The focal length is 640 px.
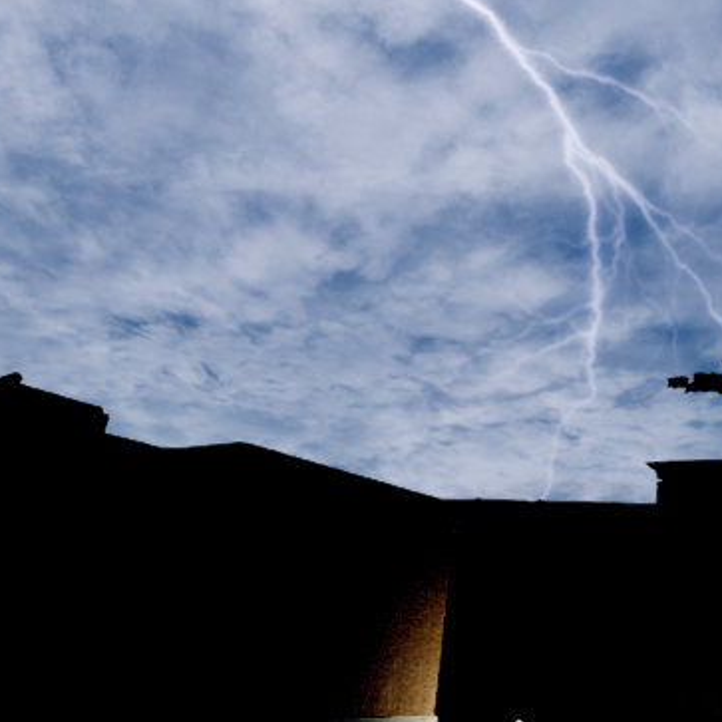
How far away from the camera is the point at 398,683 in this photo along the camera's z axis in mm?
20894

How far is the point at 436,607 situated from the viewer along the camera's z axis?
883 inches

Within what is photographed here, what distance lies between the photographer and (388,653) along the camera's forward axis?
20.8m

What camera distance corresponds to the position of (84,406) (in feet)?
115

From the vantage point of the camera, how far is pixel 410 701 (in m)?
21.1

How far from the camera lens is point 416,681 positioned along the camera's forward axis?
2139cm
